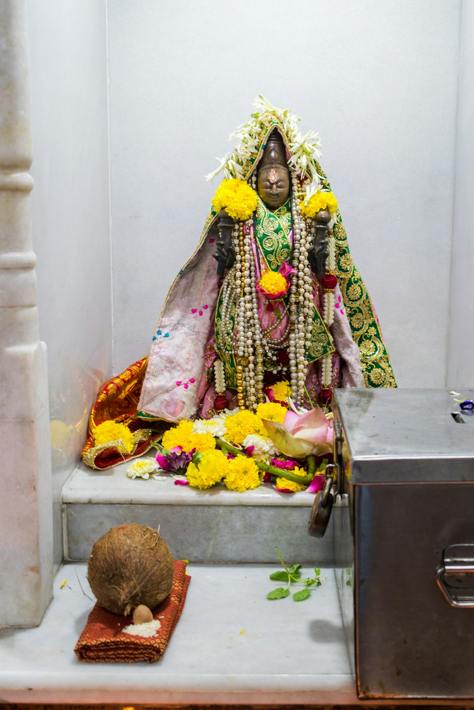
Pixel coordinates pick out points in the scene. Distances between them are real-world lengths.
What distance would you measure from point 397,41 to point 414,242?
36.3 inches

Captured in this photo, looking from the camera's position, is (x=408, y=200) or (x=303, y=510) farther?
(x=408, y=200)

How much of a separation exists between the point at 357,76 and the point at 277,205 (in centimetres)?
95

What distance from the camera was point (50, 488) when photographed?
201 cm

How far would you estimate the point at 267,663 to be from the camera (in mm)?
1695

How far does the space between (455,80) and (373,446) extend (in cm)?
233

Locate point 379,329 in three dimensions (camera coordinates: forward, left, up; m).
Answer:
(2.87, -0.60, 0.11)

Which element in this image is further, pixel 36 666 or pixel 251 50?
pixel 251 50

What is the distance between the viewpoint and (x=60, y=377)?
229 centimetres

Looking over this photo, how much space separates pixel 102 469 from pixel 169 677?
97 centimetres

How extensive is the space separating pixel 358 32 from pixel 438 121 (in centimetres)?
56

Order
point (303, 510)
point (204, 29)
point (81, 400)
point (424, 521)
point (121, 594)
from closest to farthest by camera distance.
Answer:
point (424, 521) → point (121, 594) → point (303, 510) → point (81, 400) → point (204, 29)

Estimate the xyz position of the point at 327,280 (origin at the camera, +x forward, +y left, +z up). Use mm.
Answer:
(2705, -359, 296)

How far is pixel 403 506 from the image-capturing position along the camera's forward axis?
1474 millimetres

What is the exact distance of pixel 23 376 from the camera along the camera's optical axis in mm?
1807

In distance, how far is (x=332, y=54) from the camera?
3168mm

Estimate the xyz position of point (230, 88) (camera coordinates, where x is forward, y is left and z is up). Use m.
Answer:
(3.21, 0.03, 1.25)

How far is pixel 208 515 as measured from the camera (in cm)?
223

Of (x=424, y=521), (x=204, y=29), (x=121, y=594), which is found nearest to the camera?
(x=424, y=521)

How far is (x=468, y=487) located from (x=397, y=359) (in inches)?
79.2

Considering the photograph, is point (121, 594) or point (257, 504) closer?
point (121, 594)

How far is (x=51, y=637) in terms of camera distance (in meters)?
1.82

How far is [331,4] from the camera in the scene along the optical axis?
3.13 metres
